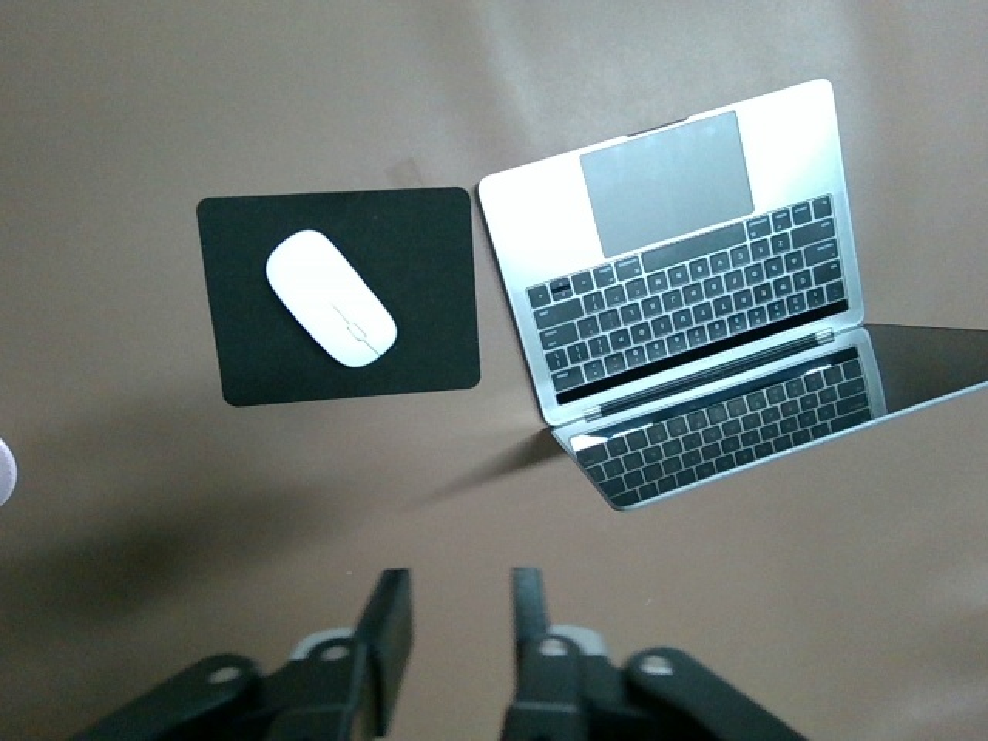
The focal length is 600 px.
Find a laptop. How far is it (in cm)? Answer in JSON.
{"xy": [676, 261], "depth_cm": 49.5}
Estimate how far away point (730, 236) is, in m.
0.496
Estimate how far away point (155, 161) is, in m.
0.436
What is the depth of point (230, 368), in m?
0.473
